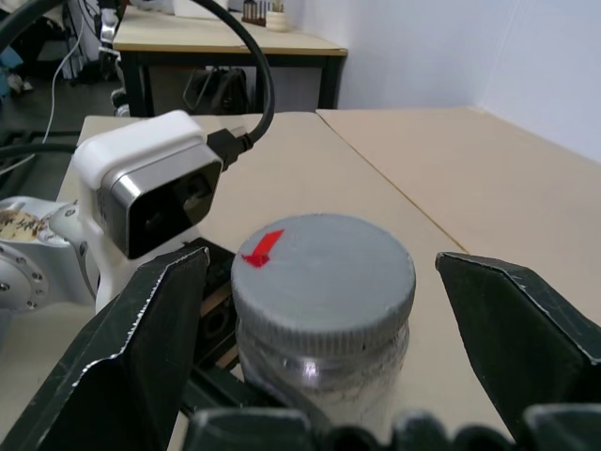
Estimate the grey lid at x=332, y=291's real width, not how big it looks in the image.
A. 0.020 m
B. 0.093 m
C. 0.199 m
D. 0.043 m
D
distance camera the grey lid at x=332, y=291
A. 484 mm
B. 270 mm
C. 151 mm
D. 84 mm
D
